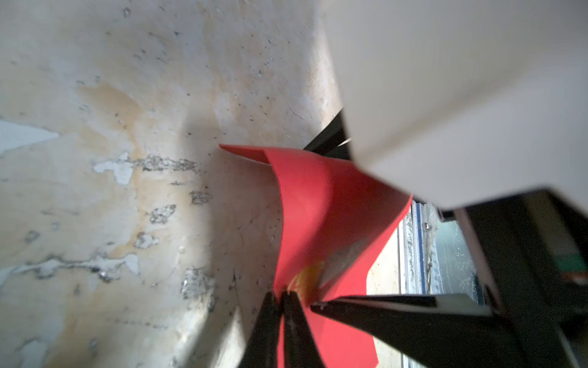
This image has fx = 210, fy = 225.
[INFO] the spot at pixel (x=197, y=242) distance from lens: 9.6cm
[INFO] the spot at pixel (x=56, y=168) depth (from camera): 7.1cm
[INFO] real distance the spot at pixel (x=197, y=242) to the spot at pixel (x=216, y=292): 2.4cm
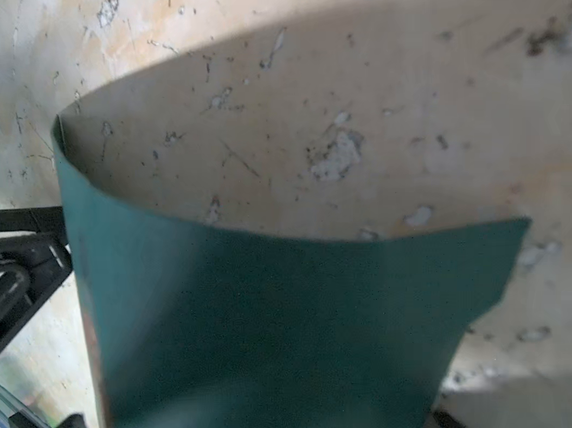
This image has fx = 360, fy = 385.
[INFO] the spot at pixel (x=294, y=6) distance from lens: 9.0cm
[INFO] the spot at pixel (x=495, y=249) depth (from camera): 7.8cm
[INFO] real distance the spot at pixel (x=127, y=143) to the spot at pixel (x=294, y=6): 8.0cm
